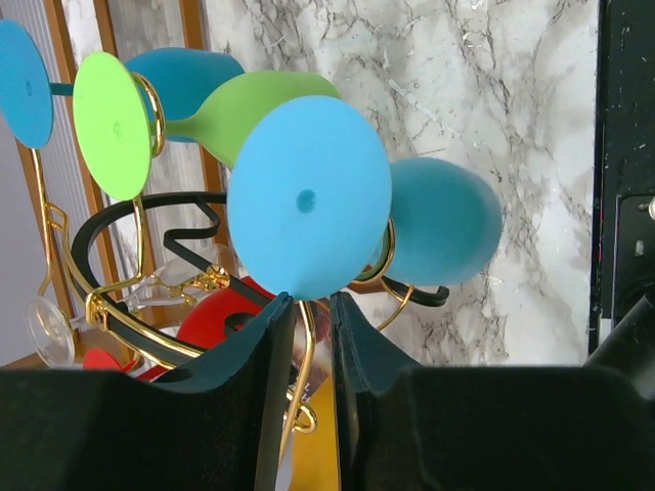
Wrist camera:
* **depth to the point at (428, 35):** 36.8 centimetres
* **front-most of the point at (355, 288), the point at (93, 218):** The point at (93, 218)
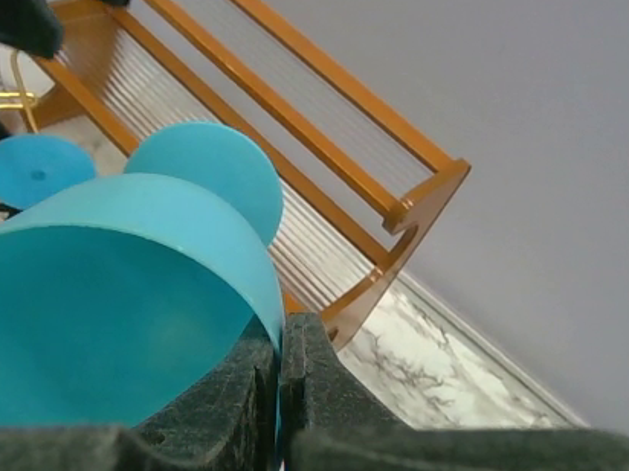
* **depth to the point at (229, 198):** 27.3 centimetres
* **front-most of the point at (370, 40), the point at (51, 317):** The point at (51, 317)
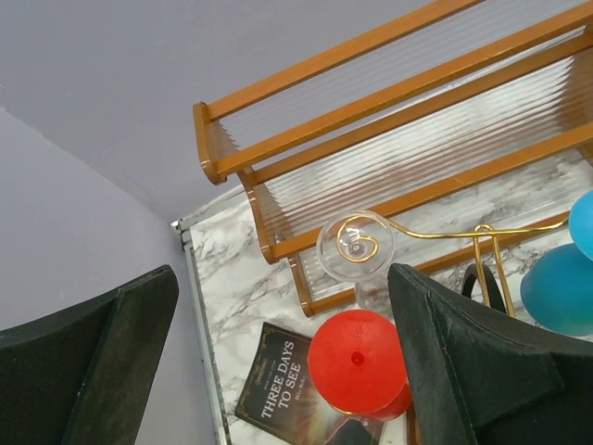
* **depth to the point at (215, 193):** 73.7 centimetres
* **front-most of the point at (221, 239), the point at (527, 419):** The point at (527, 419)
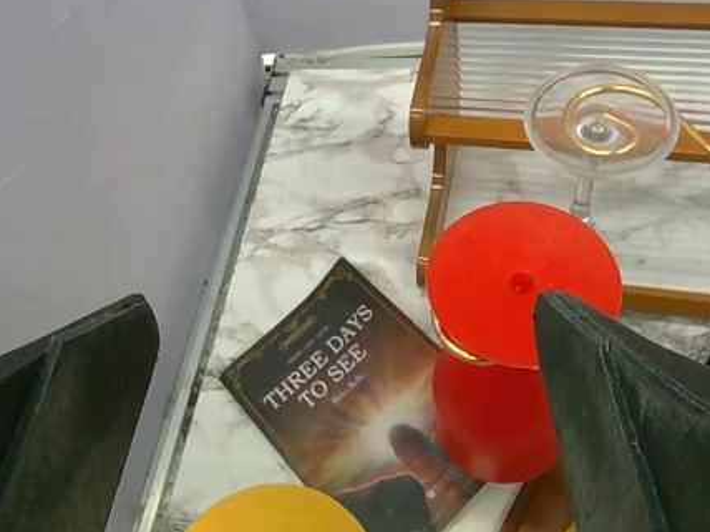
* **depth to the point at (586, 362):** 11.7 centimetres
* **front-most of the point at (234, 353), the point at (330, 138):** The point at (234, 353)
